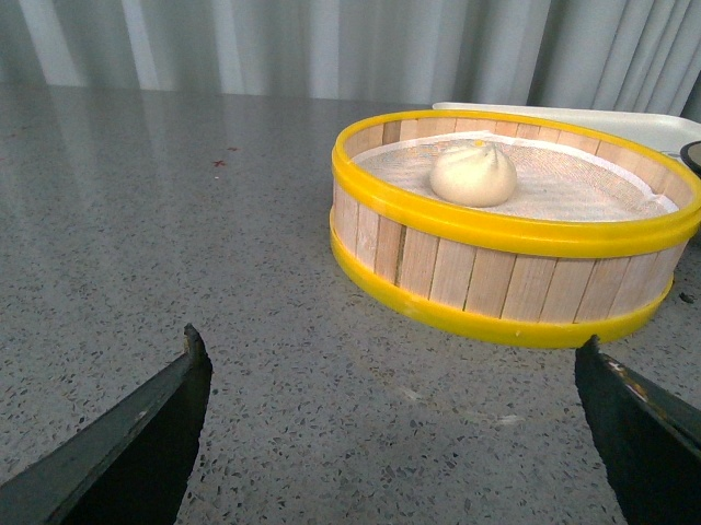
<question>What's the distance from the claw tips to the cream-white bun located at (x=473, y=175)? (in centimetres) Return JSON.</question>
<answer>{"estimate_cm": 20.6}</answer>
